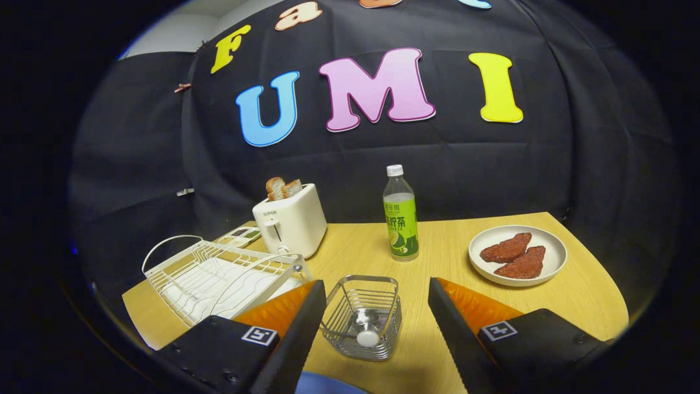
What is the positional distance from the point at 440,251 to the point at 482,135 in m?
0.423

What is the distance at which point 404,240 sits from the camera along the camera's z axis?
1.249ft

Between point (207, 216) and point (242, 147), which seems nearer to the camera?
point (242, 147)

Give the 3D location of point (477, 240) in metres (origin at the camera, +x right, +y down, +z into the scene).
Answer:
(0.256, 0.103, 0.362)

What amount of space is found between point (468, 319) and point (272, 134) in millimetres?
802

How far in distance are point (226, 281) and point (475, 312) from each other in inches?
19.30

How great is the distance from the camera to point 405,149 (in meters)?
0.598

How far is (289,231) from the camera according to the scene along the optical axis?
0.444 meters

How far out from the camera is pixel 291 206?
0.438m

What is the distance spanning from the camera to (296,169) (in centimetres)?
72.8

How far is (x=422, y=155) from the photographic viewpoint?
1.931ft

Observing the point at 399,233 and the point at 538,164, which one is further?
the point at 538,164

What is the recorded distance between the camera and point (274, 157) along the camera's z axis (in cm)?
74.3

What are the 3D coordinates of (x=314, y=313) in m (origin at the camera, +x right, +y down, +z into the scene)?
(-0.024, 0.082, 0.111)

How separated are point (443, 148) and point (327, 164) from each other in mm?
369

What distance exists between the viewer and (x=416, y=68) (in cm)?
51.1

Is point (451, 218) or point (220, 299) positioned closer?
point (220, 299)
